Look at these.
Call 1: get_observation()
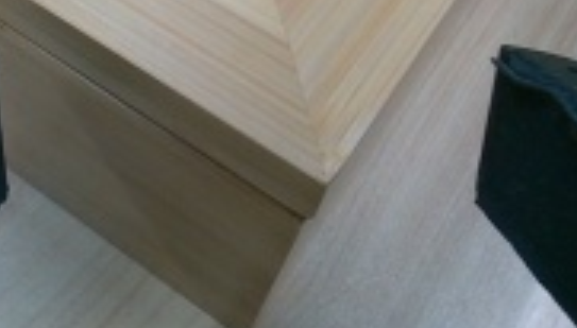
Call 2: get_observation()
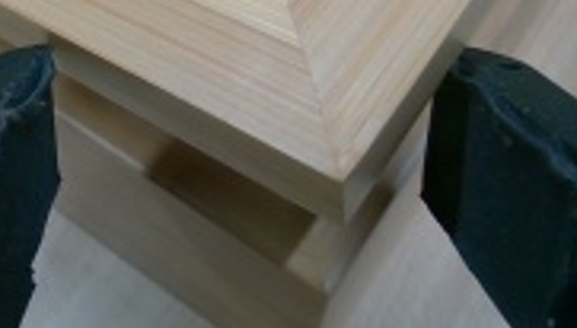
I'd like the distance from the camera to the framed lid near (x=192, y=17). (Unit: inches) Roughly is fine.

4 in

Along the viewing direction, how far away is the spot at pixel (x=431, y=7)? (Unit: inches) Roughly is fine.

4 in

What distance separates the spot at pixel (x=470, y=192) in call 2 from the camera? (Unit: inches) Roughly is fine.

4 in

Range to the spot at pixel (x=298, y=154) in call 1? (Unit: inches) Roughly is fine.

3 in

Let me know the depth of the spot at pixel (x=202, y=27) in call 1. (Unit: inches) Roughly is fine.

3 in

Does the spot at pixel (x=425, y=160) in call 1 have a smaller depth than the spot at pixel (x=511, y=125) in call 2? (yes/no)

no

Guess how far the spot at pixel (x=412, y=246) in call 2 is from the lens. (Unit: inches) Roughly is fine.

7 in

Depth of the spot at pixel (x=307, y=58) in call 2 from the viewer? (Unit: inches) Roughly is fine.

4 in

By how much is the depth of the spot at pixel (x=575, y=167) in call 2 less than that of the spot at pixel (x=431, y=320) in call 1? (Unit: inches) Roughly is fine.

3 in

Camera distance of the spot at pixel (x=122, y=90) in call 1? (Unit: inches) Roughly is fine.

4 in

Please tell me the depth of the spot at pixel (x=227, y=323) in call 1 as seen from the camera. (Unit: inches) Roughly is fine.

6 in

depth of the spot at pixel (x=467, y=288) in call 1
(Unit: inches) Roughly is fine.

7 in

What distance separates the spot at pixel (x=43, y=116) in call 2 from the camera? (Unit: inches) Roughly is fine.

4 in

